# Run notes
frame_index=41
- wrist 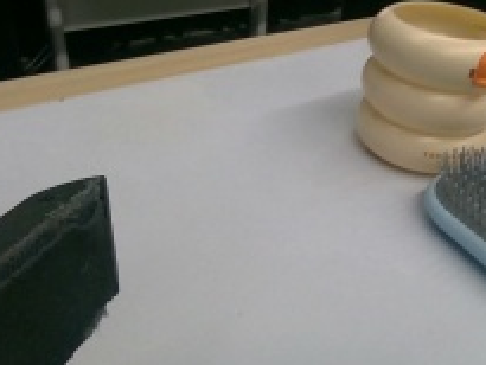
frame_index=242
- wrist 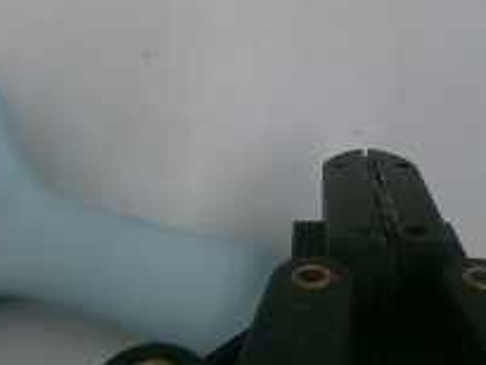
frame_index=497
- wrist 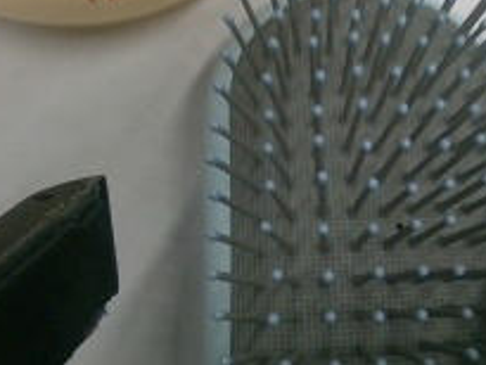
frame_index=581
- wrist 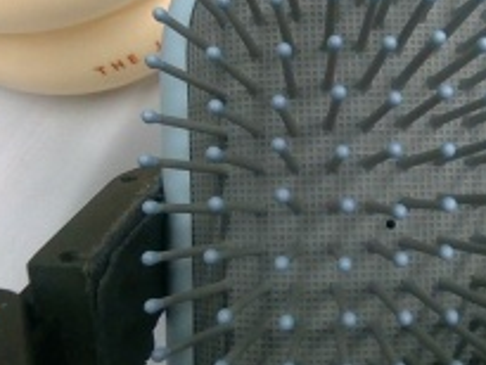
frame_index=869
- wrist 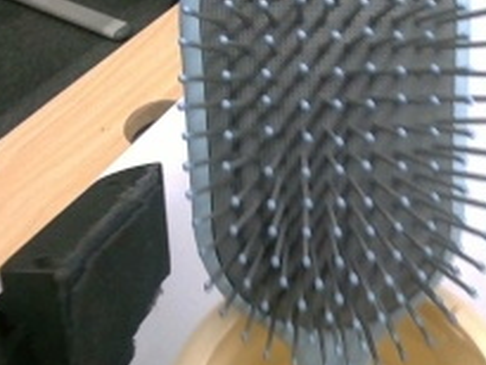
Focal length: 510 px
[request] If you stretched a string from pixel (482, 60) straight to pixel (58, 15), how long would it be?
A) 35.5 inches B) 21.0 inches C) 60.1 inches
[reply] C)
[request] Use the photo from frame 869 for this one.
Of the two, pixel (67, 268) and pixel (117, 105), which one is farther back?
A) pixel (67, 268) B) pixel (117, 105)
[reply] B)
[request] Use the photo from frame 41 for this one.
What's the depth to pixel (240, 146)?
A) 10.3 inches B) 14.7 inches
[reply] B)
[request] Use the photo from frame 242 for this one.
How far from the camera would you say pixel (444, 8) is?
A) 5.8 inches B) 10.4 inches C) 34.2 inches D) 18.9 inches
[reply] A)
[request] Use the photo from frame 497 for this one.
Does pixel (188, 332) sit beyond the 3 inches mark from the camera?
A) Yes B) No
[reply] A)
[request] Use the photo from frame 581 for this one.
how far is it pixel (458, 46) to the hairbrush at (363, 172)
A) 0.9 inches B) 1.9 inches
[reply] A)
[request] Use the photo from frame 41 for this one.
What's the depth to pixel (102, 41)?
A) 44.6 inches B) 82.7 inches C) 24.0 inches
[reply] B)
